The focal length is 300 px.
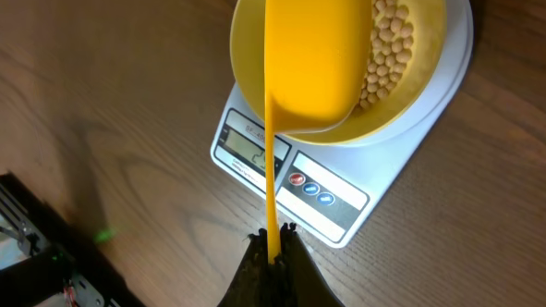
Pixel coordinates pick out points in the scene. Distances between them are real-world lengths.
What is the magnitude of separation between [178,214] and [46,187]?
267 mm

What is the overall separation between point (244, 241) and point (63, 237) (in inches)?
12.25

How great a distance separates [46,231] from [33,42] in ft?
0.900

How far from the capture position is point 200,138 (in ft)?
1.032

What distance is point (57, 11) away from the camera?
1.245ft

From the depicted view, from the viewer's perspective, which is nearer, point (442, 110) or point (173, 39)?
point (442, 110)

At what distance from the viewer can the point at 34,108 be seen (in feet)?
1.427

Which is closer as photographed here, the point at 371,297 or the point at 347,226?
the point at 347,226

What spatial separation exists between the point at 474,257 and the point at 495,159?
0.075 metres

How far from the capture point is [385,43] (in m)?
0.189

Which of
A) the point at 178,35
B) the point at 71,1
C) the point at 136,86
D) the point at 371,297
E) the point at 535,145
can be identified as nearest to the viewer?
the point at 535,145

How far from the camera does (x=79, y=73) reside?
37.9 centimetres

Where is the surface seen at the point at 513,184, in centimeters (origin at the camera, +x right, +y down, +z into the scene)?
(16.6, 2.1, 20.8)

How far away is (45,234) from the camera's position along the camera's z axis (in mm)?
430

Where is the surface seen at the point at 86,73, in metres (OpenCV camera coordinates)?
(-0.239, -0.102, 0.374)

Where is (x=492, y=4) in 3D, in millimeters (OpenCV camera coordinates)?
(145, -98, 197)

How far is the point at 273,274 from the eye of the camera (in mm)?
69

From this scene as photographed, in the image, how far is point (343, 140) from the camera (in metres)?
0.169

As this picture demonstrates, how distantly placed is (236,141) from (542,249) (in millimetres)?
239

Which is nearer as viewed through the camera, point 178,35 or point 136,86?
point 178,35

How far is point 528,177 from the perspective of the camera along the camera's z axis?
204 mm

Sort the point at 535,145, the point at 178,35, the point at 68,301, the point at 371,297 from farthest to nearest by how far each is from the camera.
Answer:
the point at 68,301, the point at 178,35, the point at 371,297, the point at 535,145

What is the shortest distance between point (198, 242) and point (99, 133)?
0.194 meters
